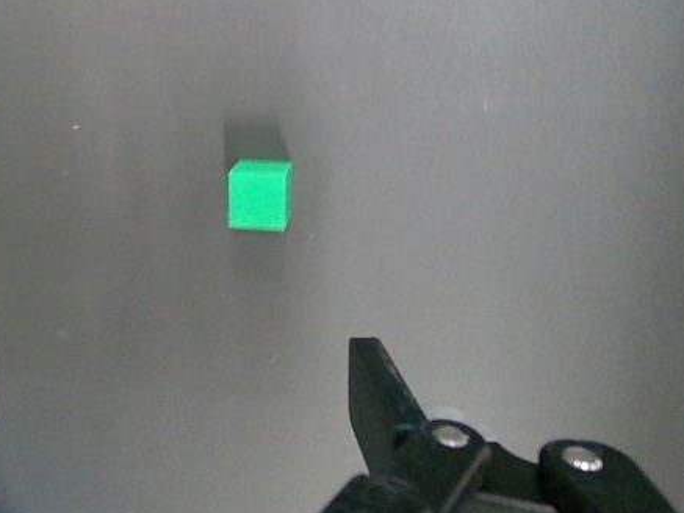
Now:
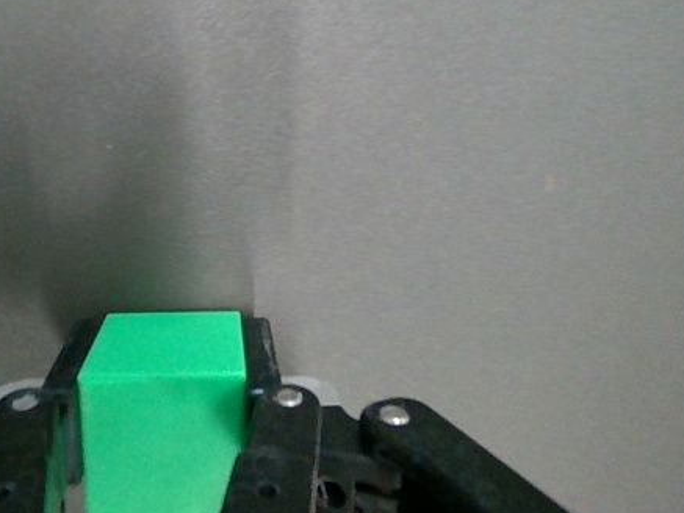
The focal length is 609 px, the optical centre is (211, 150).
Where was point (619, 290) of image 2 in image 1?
[519, 154]
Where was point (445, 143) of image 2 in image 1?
[427, 89]
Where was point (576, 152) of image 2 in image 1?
[492, 91]
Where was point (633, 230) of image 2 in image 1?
[524, 126]
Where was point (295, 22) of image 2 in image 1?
[357, 43]
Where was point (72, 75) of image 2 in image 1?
[271, 70]
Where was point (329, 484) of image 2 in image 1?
on the gripper
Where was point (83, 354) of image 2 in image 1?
on the gripper
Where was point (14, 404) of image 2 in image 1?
on the gripper
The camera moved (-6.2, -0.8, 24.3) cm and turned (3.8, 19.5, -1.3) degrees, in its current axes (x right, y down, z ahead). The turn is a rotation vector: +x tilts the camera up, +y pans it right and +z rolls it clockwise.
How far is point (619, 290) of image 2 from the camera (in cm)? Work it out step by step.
Same point in image 1: (519, 154)
Lens distortion: small
With the camera's turn undone = (519, 154) rotated by (-3.8, -19.5, 1.3) degrees = (289, 196)
Shift in x = 289 - 619 = -330 px
Pixels from centre = 289 - 211 = 78 px
Depth = (focal length * move right - pixels from centre * move ahead) / shift = (609 * (-6.2) - 78 * 24.3) / (-330) = (-3775.8 - 1895.4) / (-330) = -5671.2 / (-330) = 17.2 cm
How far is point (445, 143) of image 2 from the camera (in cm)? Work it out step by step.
Same point in image 1: (427, 89)
Lens distortion: small
With the camera's turn undone = (427, 89) rotated by (-3.8, -19.5, 1.3) degrees = (212, 135)
Shift in x = 212 - 445 = -233 px
Pixels from centre = 212 - 211 = 1 px
Depth = (focal length * move right - pixels from centre * move ahead) / shift = (609 * (-6.2) - 1 * 24.3) / (-233) = (-3775.8 - 24.3) / (-233) = -3800.1 / (-233) = 16.3 cm
